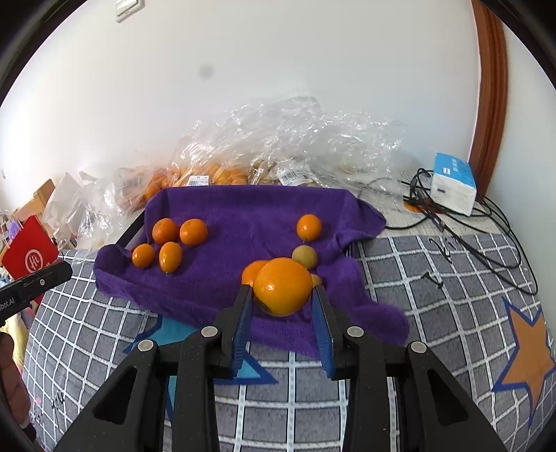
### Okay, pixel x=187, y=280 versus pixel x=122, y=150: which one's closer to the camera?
Looks like pixel x=187, y=280.

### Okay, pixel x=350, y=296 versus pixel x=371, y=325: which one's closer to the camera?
Looks like pixel x=371, y=325.

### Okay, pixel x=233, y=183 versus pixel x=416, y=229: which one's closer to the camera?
Looks like pixel x=416, y=229.

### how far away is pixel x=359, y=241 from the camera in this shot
0.26 metres from the camera.

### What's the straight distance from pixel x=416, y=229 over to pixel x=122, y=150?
0.69 metres or so.

